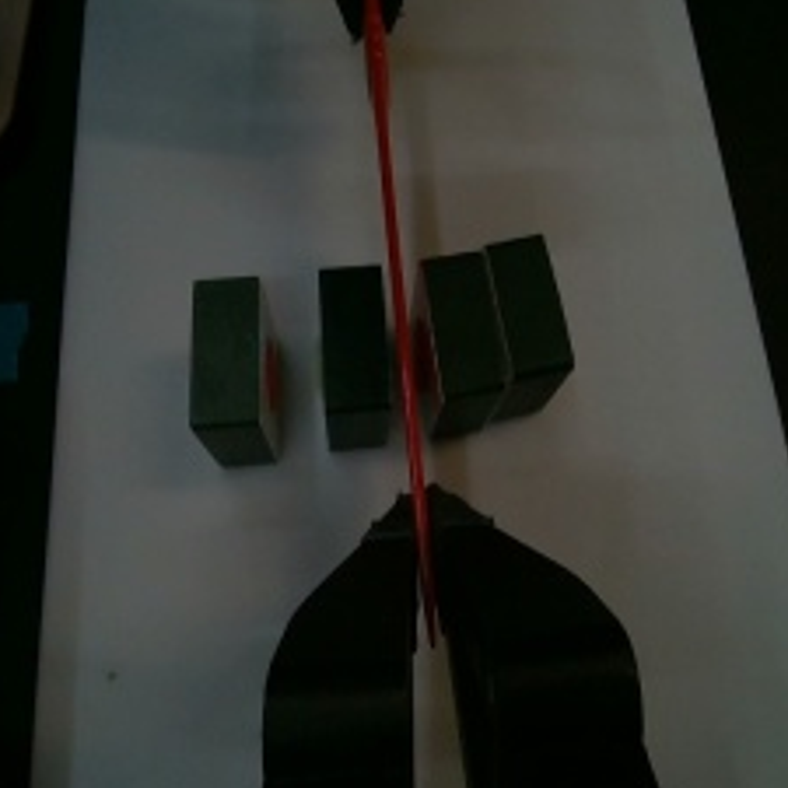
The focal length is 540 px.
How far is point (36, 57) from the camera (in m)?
0.209
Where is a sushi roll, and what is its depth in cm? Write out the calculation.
Location: (355, 355)
Endpoints: (322, 359), (385, 357)
Span in the image = √((385 - 322)² + (359 - 357)²) = 63 px
Actual span ≈ 1.7 cm
Depth = focal length · actual span / span in the image = 540 · 1.7 / 63 = 14.6 cm
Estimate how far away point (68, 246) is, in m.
0.189
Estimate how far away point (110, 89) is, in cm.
20.6
